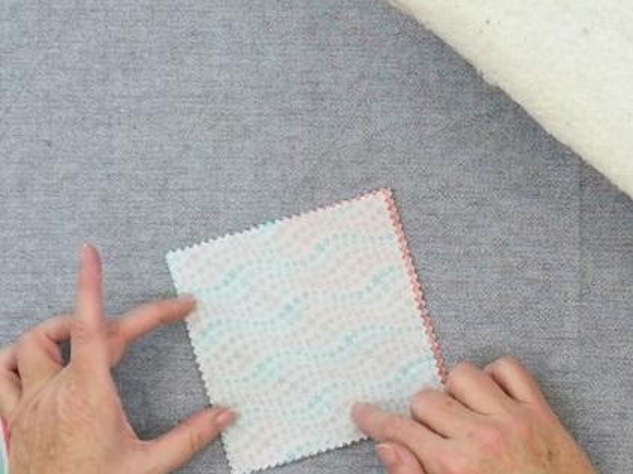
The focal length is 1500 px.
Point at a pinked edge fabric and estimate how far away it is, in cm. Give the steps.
Pixel: (409, 275)
Edge pixels: (208, 395), (406, 239)
Span in pixels = √((406 - 208)² + (395 - 239)²) = 252 px
Actual span ≈ 14.1 cm
Depth = focal length · actual span / span in pixels = 1500 · 14.1 / 252 = 83.9 cm
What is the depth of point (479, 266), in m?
0.841
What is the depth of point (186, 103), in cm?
84.2
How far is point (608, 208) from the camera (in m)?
0.843
